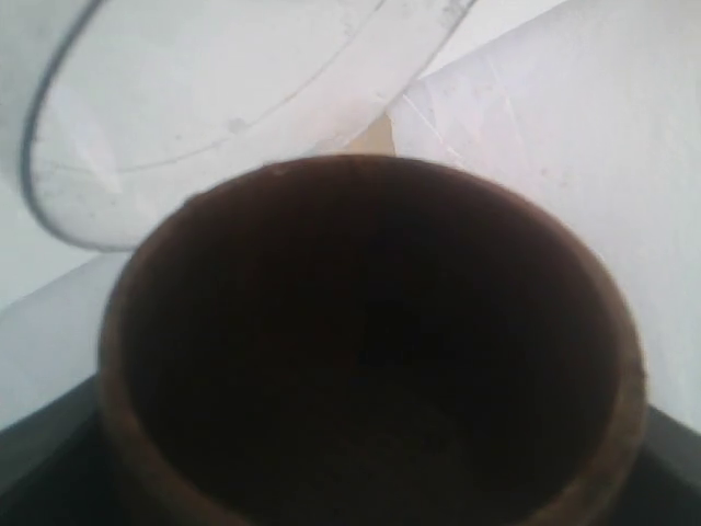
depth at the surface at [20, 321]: 0.438 metres
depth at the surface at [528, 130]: 0.687 metres
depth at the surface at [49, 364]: 0.440 metres
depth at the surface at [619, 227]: 0.671 metres
